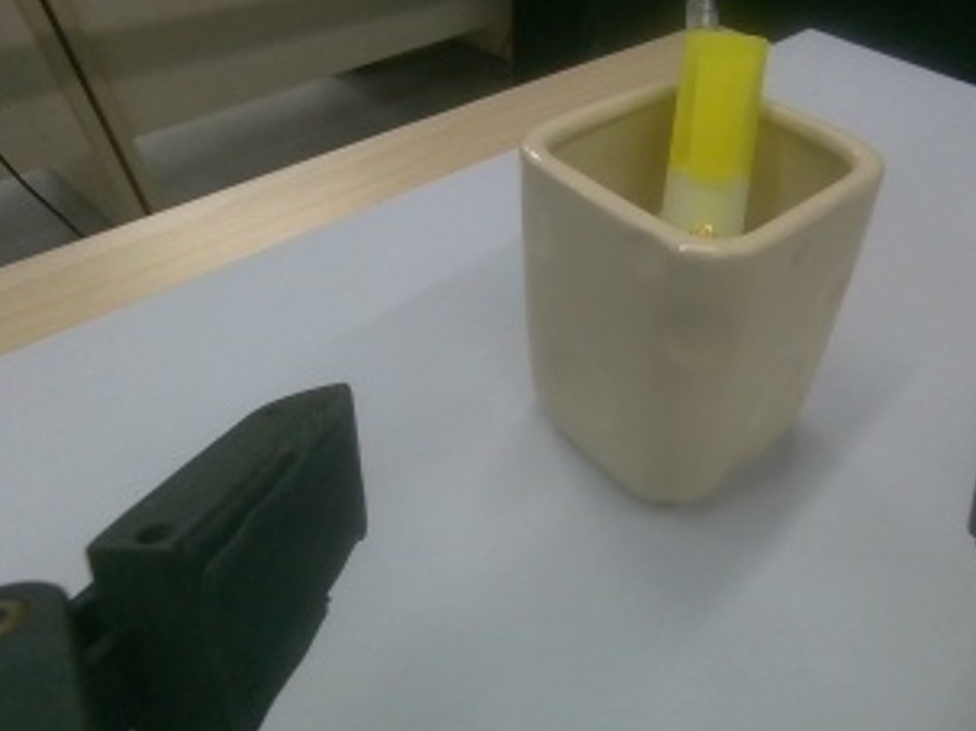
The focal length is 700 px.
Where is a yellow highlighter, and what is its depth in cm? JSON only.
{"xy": [726, 56], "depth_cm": 19.4}
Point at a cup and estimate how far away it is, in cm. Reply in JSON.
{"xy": [678, 317], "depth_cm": 17.1}
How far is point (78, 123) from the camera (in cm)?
118.6
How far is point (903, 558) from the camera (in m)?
0.227
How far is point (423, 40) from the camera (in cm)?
164.5
